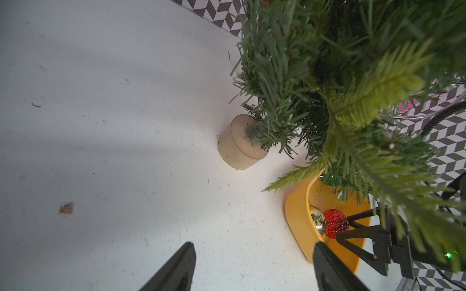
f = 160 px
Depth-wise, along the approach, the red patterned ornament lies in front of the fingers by 17.1 centimeters.
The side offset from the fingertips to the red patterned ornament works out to 18.4 centimeters right.
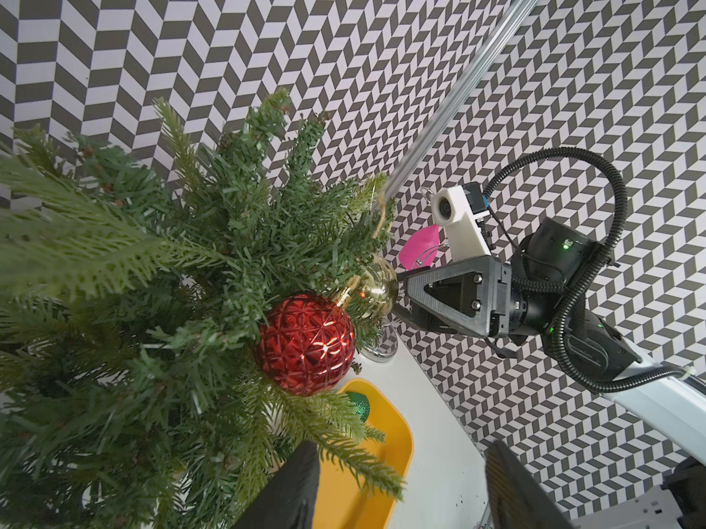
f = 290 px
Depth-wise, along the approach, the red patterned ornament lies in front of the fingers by 5.5 centimeters.
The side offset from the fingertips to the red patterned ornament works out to 3.9 centimeters left.
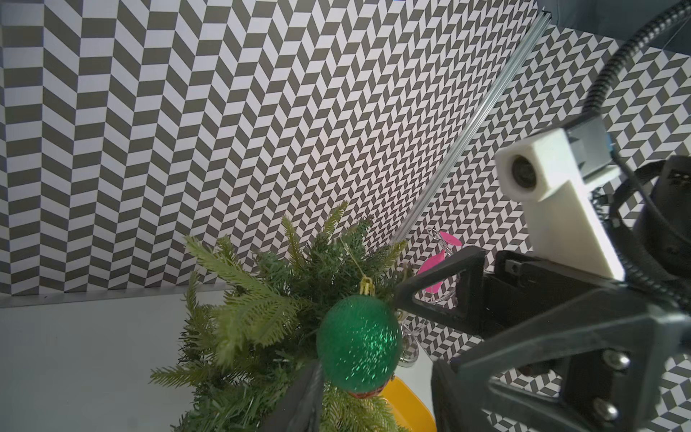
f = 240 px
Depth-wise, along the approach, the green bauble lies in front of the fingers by 4.5 centimeters.
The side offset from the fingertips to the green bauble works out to 0.3 centimeters left.
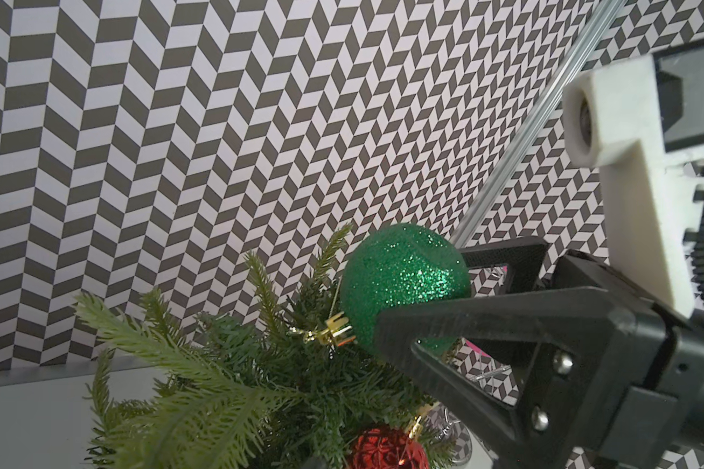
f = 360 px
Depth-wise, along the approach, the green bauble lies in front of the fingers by 6.0 centimeters.
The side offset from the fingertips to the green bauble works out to 0.7 centimeters right.
